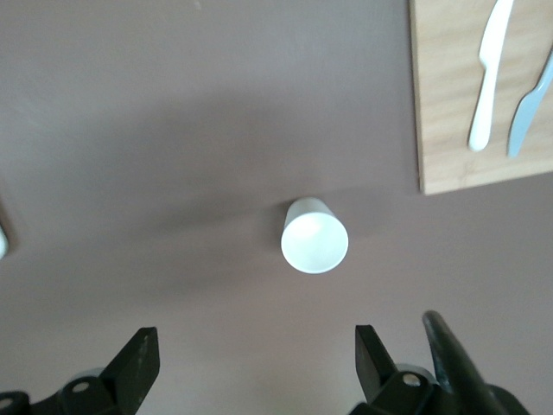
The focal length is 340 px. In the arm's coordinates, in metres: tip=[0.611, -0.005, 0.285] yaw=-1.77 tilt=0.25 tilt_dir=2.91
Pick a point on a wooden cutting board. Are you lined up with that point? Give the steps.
Wooden cutting board: at (448, 94)
Going straight down, the gripper lands at: (269, 174)
Gap right in the picture: about 0.213 m
Gap up in the picture: about 0.099 m
Picture right, in the arm's axes = (cos(yaw), sin(yaw)) = (cos(-1.77), sin(-1.77)) = (-0.198, -0.980)
Picture up, in the arm's axes = (-sin(yaw), cos(yaw)) = (0.980, -0.198)
Move = gap right * picture right + gap up * picture up = 0.213 * (-0.198, -0.980) + 0.099 * (0.980, -0.198) = (0.055, -0.228) m
New position = tip + move = (0.611, -0.005) + (0.055, -0.228) = (0.666, -0.233) m
Length of the move = sqrt(0.055^2 + (-0.228)^2) = 0.235 m
Lined up (within 0.02 m)? 0.235 >= 0.02, so no
